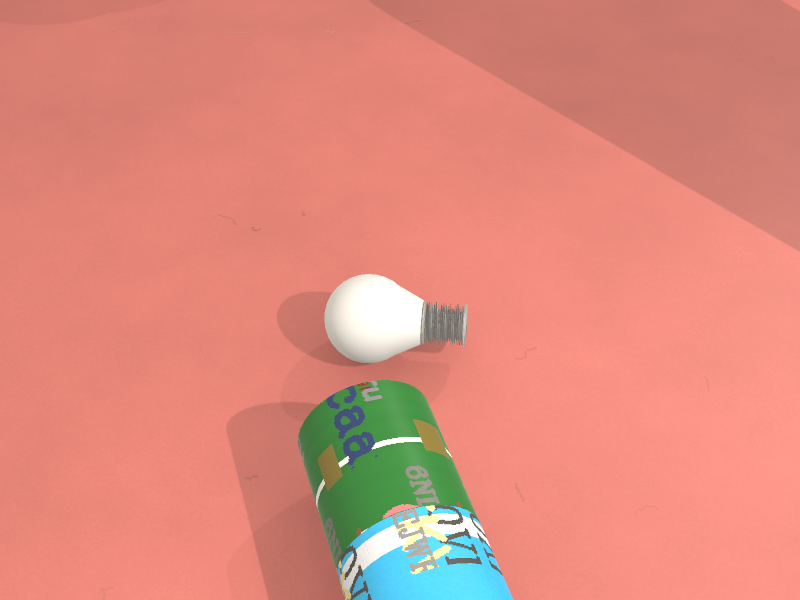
<question>Along the viewing direction, how far away is the bulb at pixel <387, 319>? (in cm) Answer in JSON.</question>
<answer>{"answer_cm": 28.1}</answer>
<question>Which has the larger distance to the camera, the spot at <459, 344> or the spot at <323, 487>? Answer in JSON.</question>
<answer>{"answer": "spot at <459, 344>"}</answer>
<question>How far does the camera sit from the spot at <351, 523>? (in cm) Answer in JSON.</question>
<answer>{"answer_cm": 22.7}</answer>
<question>Let me know the depth of the spot at <236, 41>. (in cm) Answer in JSON.</question>
<answer>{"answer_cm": 41.8}</answer>
<question>If you stretched a string from the bulb at pixel <387, 319> straight to the spot at <567, 441>, how long would it be? (in cm) Answer in JSON.</question>
<answer>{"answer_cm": 5.6}</answer>
<question>Find the distance between the spot at <307, 432> and the camera. (in cm) Answer in JSON.</question>
<answer>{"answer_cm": 24.9}</answer>
